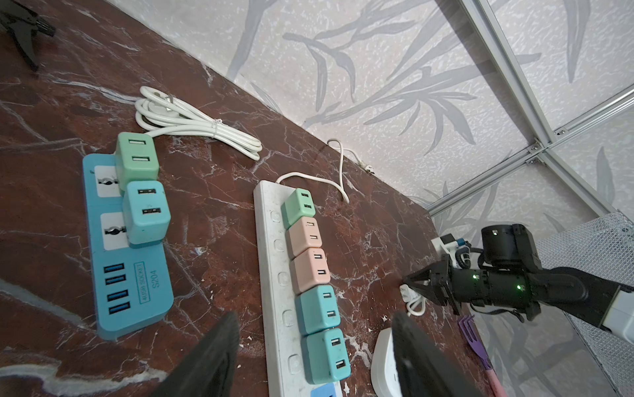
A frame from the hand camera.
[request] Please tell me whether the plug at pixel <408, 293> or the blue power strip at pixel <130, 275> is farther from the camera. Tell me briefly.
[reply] Farther: the plug
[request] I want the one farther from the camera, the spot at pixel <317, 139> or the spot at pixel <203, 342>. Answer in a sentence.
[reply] That's the spot at pixel <317, 139>.
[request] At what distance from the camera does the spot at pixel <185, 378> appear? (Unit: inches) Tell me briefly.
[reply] 2.4 inches or so.
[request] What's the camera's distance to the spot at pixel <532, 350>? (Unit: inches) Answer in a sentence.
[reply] The spot at pixel <532, 350> sits about 22.0 inches away.
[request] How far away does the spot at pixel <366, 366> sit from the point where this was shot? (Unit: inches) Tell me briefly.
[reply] Estimated at 12.9 inches.
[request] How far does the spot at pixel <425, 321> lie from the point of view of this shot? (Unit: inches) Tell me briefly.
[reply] Estimated at 18.8 inches.
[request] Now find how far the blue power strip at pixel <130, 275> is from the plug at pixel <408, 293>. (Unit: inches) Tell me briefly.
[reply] Estimated: 18.4 inches.
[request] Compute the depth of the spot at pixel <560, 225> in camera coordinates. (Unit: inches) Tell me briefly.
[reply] Roughly 23.6 inches from the viewpoint.
